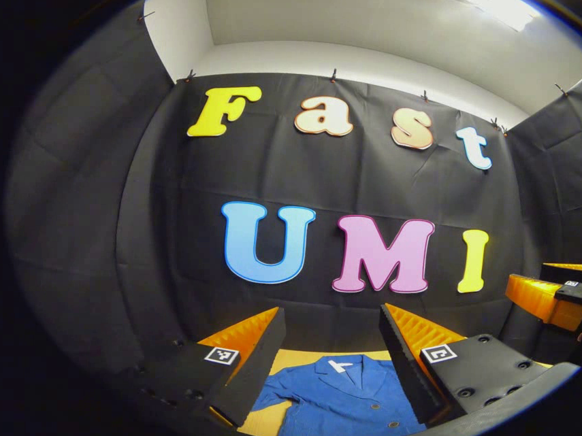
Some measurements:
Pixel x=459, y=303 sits 64.0 centimeters from the camera.
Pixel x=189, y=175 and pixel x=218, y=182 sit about 13.3 centimeters from each other.
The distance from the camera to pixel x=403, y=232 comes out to 69.9 centimeters.
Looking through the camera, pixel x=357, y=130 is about 77.6 centimeters away.
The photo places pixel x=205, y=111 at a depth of 80.3 centimeters.
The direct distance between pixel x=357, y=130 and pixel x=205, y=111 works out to 66.4 centimeters.
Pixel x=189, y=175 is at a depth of 78.2 centimeters.
